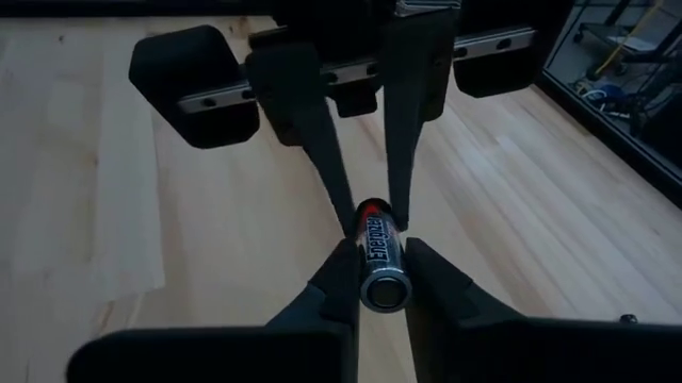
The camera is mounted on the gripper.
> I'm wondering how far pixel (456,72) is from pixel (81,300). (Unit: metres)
0.274
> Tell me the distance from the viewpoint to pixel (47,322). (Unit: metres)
0.217
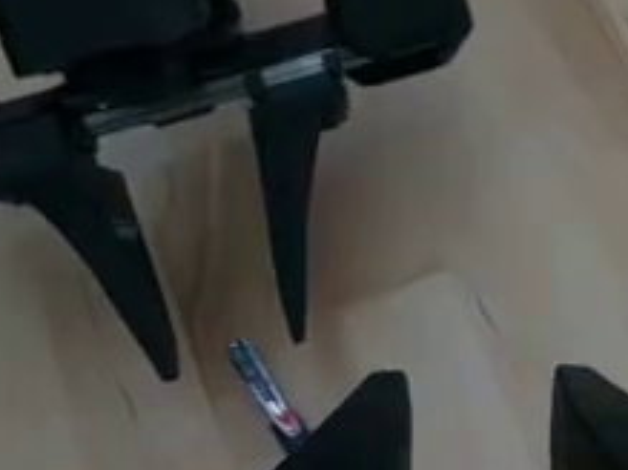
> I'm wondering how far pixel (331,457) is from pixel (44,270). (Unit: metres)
0.281
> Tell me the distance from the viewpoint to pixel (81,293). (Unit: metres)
0.337
